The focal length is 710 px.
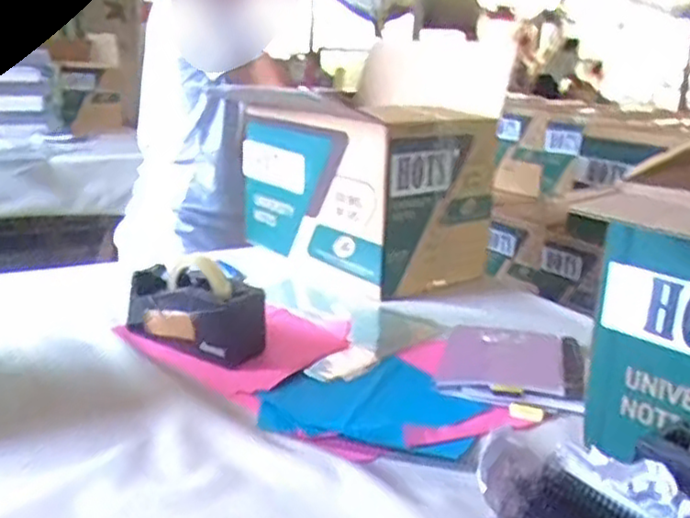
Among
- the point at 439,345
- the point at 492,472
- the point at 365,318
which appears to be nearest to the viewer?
the point at 492,472

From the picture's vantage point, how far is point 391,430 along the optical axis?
29.35 inches

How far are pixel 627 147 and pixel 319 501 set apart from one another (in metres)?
1.354

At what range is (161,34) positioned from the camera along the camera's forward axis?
134.8 centimetres

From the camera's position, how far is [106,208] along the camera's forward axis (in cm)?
228.2

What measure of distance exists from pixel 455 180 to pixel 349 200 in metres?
0.183

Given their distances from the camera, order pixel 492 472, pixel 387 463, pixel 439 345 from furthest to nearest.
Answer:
1. pixel 439 345
2. pixel 387 463
3. pixel 492 472

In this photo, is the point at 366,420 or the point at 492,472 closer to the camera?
the point at 492,472

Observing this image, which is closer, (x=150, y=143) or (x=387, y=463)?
(x=387, y=463)

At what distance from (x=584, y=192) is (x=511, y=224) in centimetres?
21.6

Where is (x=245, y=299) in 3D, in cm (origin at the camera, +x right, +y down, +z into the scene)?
(-12.8, 5.2, 91.4)

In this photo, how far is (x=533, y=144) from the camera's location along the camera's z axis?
7.104 ft

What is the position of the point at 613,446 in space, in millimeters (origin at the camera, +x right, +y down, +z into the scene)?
(273, 191, 726)

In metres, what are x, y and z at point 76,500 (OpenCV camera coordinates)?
(-0.242, 0.217, 0.642)

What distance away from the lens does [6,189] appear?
87.70 inches

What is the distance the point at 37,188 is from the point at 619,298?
2.007m

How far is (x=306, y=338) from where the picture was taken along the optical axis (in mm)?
963

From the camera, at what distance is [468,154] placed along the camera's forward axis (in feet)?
3.832

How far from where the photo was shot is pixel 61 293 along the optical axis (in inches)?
45.25

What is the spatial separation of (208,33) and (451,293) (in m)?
0.662

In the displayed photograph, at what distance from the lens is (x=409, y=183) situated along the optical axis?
110.5 cm

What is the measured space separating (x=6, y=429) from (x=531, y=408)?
1.879ft

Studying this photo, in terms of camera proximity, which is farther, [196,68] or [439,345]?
[196,68]
